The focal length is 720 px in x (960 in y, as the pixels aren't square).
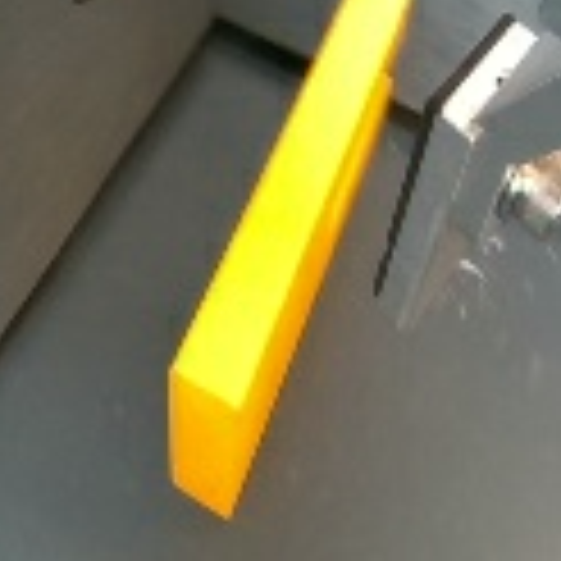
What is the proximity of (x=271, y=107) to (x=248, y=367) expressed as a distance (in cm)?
14.3

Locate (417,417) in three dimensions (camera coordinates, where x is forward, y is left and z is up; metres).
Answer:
(0.247, -0.045, -0.034)

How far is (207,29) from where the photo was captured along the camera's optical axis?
0.33m

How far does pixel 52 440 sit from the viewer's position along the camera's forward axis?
0.23m

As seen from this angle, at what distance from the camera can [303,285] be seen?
22.3 cm

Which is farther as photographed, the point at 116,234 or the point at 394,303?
the point at 116,234

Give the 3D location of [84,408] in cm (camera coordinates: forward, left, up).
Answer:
(23.3, 6.5, -3.2)

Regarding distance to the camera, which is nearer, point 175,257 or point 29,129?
point 29,129

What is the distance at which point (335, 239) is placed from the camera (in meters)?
0.27

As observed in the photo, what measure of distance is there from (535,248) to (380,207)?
5.9 centimetres

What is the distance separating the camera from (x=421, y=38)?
0.30m

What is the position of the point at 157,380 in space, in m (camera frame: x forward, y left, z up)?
(0.241, 0.042, -0.026)

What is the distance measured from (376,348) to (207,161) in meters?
0.09

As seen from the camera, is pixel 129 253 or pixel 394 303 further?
pixel 129 253

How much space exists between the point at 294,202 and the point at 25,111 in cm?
10.3

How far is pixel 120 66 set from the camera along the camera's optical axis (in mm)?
277

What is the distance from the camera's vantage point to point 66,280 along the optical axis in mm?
256

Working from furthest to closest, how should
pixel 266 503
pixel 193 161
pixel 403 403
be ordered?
1. pixel 193 161
2. pixel 403 403
3. pixel 266 503

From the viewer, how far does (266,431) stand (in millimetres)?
237

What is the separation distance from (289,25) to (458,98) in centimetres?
21.1

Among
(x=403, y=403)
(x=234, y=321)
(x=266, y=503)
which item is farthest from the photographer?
(x=403, y=403)

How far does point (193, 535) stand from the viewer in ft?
0.72

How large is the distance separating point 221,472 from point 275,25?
165 mm
